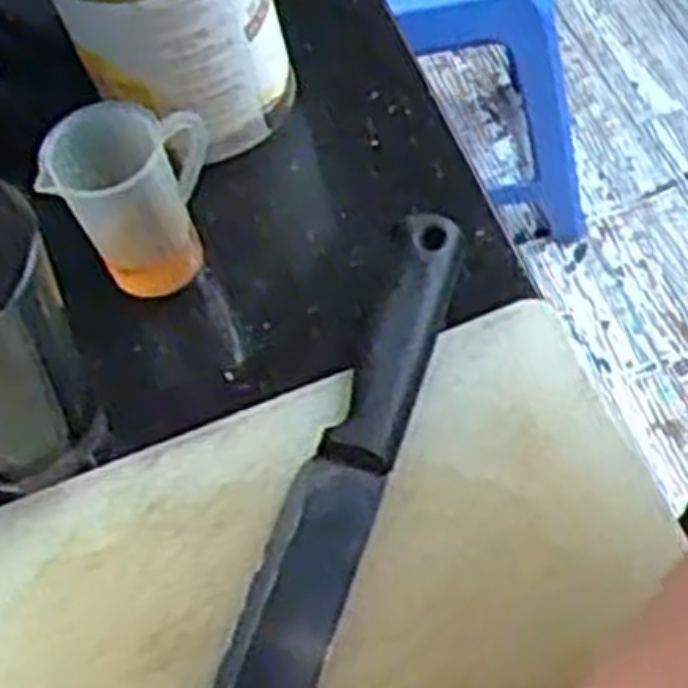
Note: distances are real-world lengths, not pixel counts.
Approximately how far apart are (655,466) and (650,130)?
0.549 m

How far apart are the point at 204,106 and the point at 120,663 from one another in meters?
0.255

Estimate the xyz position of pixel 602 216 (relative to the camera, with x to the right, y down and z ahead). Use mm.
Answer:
(353, -173, 1553)

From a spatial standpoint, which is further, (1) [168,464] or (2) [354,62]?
(2) [354,62]

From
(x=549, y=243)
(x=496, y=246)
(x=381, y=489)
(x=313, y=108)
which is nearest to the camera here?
(x=381, y=489)

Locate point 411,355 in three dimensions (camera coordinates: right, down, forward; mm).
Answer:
(27, 5, 470)

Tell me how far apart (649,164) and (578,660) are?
128.6 centimetres

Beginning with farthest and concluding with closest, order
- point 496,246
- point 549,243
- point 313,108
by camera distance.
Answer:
point 549,243, point 313,108, point 496,246

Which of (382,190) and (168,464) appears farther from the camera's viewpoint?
(382,190)

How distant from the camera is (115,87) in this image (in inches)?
21.49

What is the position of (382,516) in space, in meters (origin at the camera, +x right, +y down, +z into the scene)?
(0.015, 0.066, 0.453)

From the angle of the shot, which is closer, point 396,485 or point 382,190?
point 396,485

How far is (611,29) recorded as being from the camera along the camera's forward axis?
1.737m

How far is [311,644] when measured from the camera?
0.438m

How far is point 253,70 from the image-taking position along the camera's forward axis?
56.0cm

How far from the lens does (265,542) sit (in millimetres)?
456

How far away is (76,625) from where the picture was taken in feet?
1.512

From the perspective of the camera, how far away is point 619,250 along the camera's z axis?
1529 mm

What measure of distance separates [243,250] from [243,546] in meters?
0.164

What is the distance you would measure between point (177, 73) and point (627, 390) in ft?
3.297

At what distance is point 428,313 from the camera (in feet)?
1.568

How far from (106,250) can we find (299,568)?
7.02 inches

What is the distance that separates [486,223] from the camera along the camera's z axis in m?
0.547
